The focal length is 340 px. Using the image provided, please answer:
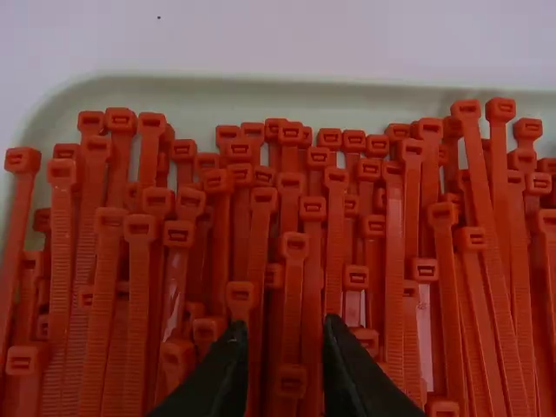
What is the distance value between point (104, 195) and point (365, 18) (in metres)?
0.136

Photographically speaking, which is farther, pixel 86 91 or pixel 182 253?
pixel 86 91

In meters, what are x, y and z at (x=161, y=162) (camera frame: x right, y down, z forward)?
(-0.045, -0.018, 0.122)

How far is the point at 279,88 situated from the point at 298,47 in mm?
28

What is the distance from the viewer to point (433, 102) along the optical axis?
0.140m

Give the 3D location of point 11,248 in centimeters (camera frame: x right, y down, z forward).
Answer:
(-8.7, 1.2, 10.6)

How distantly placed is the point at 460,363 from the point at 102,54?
0.179 m

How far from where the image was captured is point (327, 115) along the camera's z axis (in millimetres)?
139

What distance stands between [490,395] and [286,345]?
6.7 centimetres

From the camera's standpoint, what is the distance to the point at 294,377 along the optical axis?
101 mm

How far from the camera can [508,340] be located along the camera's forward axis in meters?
0.112

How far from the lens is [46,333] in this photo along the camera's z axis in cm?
10.4

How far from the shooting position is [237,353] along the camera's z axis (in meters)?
0.072

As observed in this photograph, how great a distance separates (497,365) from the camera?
110 mm

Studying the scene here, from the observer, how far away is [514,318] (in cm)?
11.4

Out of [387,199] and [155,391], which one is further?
[387,199]

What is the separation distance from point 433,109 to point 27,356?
16.6cm

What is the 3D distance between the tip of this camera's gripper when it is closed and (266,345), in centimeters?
1.5

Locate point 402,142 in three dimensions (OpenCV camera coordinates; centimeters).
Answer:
(4.4, -2.6, 12.6)

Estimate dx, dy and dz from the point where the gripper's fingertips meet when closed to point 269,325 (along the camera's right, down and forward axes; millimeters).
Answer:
(-5, 1, 13)

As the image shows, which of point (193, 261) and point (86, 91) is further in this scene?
point (86, 91)

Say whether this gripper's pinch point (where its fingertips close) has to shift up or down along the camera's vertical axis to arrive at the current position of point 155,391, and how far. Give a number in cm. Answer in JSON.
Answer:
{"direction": "down", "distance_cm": 1.7}

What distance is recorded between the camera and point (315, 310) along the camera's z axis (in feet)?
0.358

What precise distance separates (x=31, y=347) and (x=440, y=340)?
0.412ft

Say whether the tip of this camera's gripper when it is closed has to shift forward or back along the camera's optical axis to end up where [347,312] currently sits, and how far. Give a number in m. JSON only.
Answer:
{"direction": "forward", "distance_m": 0.018}
